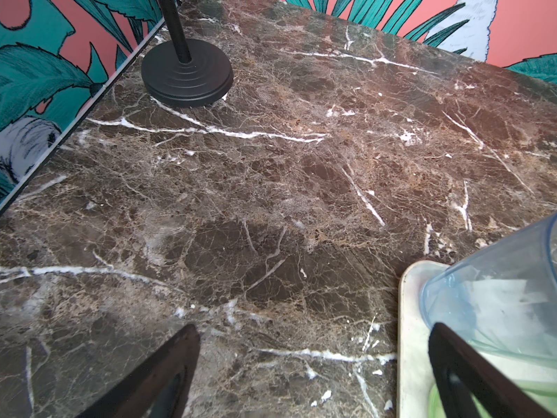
required lateral move for the black round stand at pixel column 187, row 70	left
Fingers up or down in cam image for the black round stand	up
